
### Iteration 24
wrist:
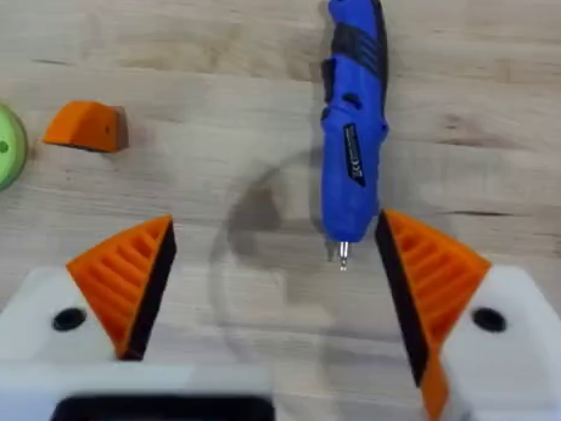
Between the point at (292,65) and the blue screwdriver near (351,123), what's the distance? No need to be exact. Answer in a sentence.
Measured point to point, the point at (292,65) and the blue screwdriver near (351,123) are 3 inches apart.
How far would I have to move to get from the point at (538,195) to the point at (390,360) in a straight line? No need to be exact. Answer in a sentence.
The distance of the point at (538,195) from the point at (390,360) is about 8 inches.

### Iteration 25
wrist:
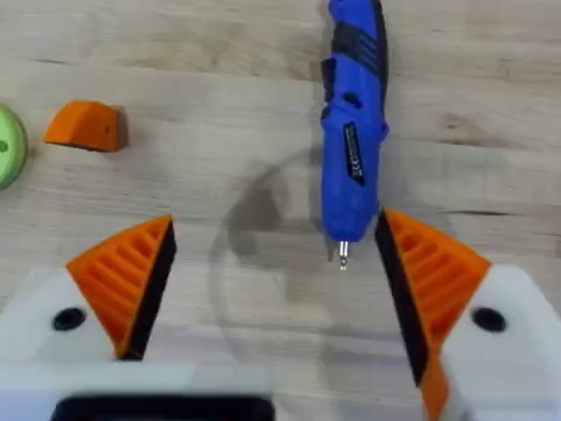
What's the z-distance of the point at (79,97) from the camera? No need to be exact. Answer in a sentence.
In this image, the depth of the point at (79,97) is roughly 16 inches.
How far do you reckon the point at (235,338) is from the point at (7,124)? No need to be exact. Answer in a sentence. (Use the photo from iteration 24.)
The distance from the point at (235,338) to the point at (7,124) is 11 inches.
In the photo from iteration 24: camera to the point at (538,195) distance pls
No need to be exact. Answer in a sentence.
The point at (538,195) lies at roughly 16 inches from the camera.
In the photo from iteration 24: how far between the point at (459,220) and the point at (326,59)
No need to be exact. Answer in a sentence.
The estimated distance from the point at (326,59) to the point at (459,220) is 7 inches.
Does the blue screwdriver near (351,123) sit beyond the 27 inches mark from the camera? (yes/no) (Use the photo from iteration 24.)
no
